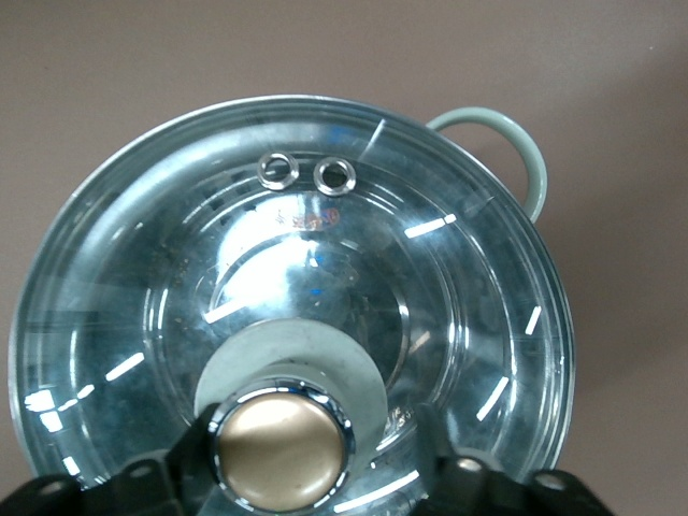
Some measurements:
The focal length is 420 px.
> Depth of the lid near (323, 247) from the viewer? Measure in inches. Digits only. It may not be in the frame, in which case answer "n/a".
7.7
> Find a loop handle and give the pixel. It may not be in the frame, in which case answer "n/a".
(517, 142)
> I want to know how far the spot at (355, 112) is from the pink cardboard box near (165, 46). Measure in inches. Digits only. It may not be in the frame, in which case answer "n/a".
n/a
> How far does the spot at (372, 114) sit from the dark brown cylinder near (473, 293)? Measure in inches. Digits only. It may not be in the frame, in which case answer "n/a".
n/a
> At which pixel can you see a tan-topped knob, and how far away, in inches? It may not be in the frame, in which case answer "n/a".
(283, 450), 4.9 inches
